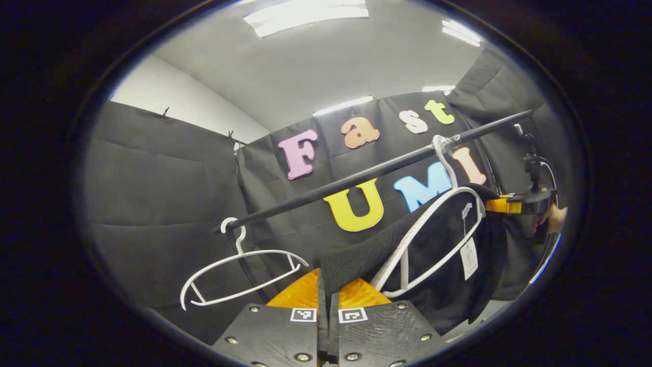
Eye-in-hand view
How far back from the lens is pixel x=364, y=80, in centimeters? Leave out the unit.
187.0
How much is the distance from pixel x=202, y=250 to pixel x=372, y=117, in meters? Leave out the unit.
1.369
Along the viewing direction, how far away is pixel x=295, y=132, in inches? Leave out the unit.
42.5
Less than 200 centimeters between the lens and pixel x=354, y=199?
yes
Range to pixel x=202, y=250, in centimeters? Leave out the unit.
54.5
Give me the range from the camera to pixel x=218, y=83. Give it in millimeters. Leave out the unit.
1333
